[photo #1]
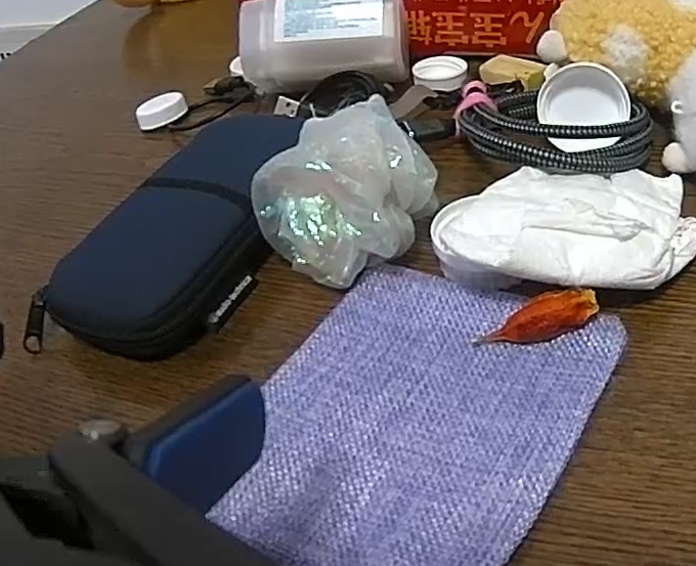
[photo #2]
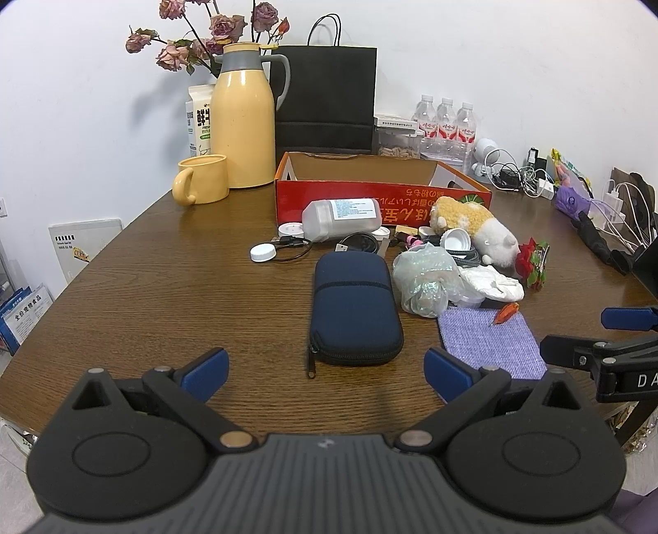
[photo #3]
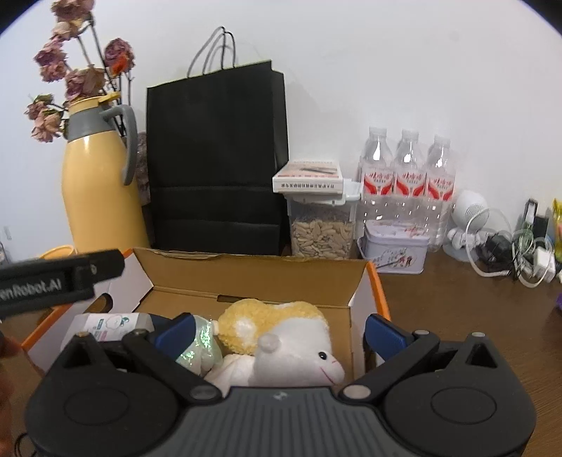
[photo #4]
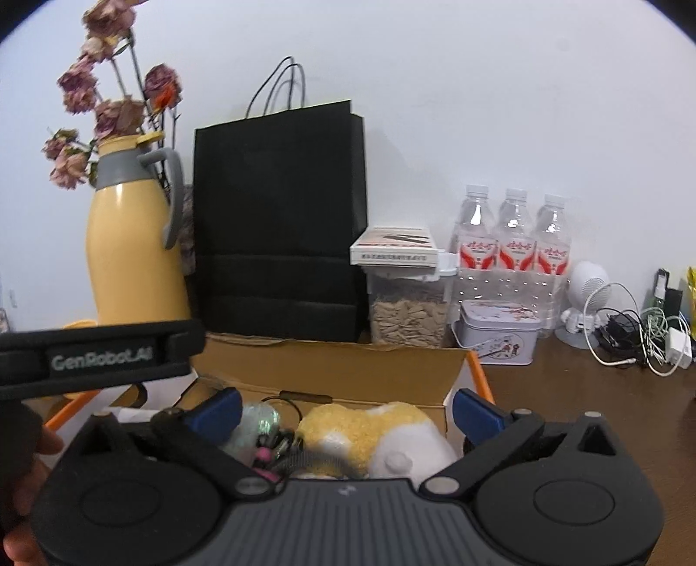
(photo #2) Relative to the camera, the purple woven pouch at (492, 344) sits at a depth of 24.0 cm.
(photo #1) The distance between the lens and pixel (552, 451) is 20.5 cm.
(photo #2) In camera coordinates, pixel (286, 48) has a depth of 58.0 cm.
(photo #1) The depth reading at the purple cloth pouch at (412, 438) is 22.0 cm.
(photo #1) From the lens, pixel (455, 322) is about 25.4 cm away.
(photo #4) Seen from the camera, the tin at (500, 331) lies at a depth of 37.7 cm.
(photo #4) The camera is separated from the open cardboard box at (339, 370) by 31.6 cm.
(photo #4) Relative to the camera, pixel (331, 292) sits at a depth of 42.4 cm.
